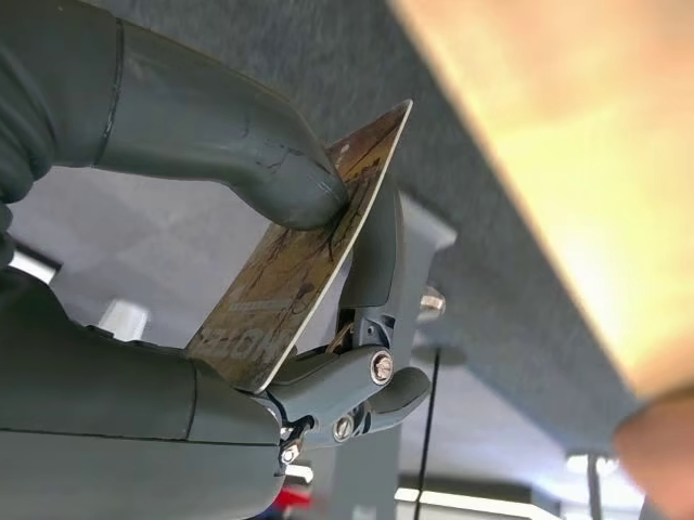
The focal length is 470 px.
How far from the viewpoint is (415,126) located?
1.175m

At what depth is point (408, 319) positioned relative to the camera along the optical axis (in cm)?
136.2

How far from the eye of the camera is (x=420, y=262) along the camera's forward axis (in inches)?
56.75

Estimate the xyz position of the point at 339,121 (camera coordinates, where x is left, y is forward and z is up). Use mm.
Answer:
(19, 1210, 357)

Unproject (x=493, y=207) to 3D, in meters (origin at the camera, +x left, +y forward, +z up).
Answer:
(-0.425, 1.372, 0.152)

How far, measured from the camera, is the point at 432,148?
1229 mm

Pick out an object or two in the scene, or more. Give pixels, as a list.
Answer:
- card [308, 261]

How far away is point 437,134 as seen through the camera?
118.4cm

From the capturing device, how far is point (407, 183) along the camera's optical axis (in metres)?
1.360

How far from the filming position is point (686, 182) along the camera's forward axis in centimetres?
22.6

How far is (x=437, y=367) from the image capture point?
2438mm

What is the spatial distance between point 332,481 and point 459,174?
844 millimetres
